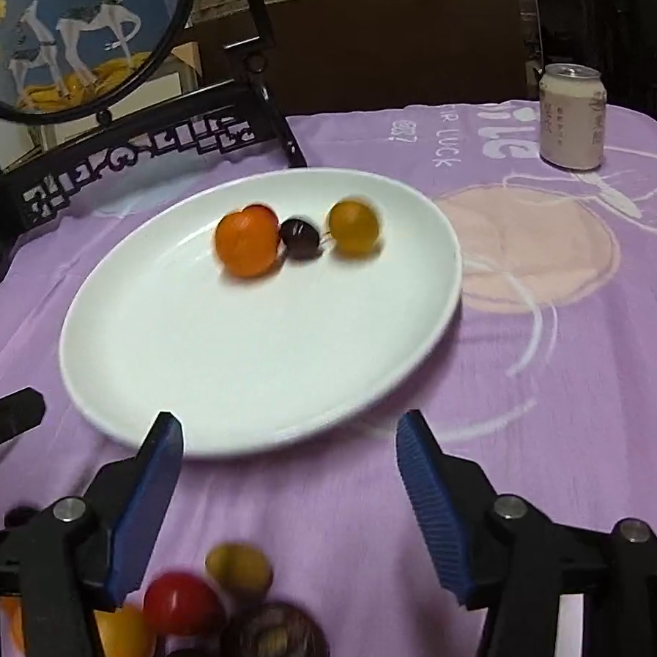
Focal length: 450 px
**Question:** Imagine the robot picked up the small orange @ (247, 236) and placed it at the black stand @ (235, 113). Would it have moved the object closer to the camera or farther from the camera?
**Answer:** farther

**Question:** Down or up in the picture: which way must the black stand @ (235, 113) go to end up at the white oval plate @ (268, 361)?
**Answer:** down

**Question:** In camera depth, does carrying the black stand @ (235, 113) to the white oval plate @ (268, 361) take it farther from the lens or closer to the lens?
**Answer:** closer

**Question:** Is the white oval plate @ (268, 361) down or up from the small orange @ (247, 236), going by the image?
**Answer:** down

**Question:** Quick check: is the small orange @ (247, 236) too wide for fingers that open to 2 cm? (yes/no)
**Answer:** Yes.

